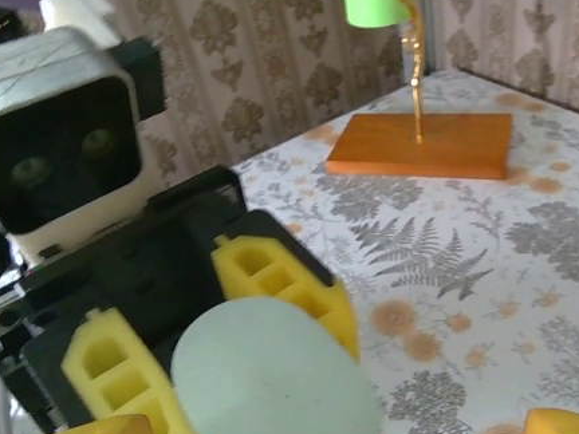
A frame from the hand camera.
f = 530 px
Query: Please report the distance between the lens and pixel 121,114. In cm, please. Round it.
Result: Pixel 121,114 sits about 14 cm away.
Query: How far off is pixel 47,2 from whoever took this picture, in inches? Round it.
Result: The camera is 6 in from pixel 47,2.
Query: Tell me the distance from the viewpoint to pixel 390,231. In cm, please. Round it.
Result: Roughly 54 cm from the viewpoint.
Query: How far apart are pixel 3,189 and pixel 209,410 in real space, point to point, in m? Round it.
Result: approx 0.07 m
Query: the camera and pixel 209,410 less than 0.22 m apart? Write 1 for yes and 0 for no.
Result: 1
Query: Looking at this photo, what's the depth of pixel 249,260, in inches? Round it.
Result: I'd estimate 7 in.
